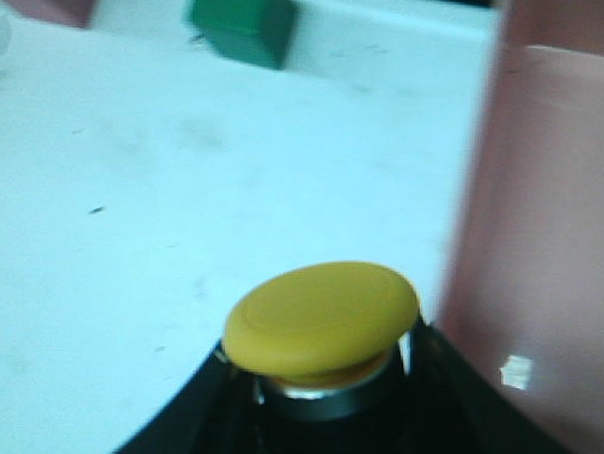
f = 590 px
- If I drew a straight line from the button at pixel (x=321, y=319) to the surface at (x=133, y=368), how long would it be?
- Roughly 30.7 cm.
- How far away from the viewer does the button at pixel (x=321, y=319) sit?
- Roughly 10.0 cm.
- Tell me the distance from the viewpoint to the surface at (x=354, y=398).
- Roughly 9.5 cm.
